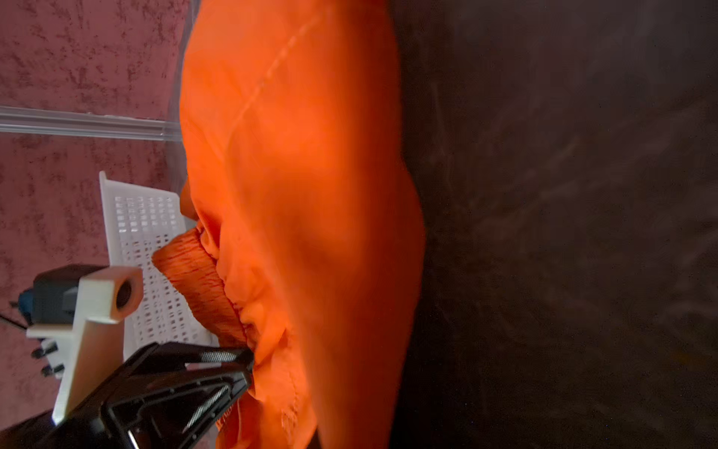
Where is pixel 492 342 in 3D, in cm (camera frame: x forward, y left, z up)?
(7.5, -4.1, -3.5)

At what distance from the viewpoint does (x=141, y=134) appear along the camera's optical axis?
0.606 metres

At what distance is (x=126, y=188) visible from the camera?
1.427 ft

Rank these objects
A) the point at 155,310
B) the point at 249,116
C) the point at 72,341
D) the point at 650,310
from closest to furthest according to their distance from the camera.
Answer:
1. the point at 650,310
2. the point at 249,116
3. the point at 72,341
4. the point at 155,310

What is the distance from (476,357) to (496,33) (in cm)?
8.5

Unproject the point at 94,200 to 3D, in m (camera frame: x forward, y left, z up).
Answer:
(0.562, 0.582, 0.037)

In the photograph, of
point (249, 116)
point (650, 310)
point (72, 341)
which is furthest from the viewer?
point (72, 341)

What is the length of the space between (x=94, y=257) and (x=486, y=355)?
780mm

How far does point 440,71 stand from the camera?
7.0 centimetres

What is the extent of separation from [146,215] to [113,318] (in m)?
0.342

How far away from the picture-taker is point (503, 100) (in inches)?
2.45

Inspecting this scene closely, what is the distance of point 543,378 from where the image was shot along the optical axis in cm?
6.5

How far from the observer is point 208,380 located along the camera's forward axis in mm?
181

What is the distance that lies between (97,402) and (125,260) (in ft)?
1.005

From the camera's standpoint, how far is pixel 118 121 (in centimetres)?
57.0

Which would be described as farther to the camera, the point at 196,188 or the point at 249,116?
the point at 196,188

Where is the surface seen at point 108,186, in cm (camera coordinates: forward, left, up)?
(41.8, 40.9, 5.0)

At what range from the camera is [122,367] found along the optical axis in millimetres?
199

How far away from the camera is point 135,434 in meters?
0.162

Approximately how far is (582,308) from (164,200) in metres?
0.582

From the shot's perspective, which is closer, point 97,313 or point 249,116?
point 249,116

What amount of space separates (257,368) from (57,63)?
1.751ft

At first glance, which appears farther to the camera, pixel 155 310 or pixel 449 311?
pixel 155 310
